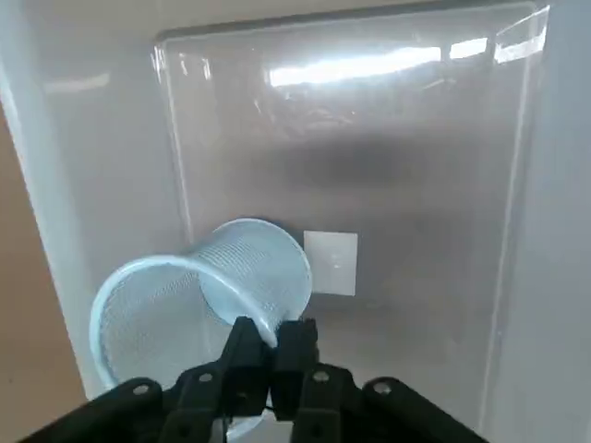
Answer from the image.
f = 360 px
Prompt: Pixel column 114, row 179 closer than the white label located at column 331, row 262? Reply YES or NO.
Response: YES.

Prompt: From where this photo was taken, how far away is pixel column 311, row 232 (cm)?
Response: 23.8

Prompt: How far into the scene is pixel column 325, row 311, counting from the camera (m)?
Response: 0.254

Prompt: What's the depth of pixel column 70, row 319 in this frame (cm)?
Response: 16.8

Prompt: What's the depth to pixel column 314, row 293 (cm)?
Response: 25.0

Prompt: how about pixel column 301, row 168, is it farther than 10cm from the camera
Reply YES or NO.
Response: YES.

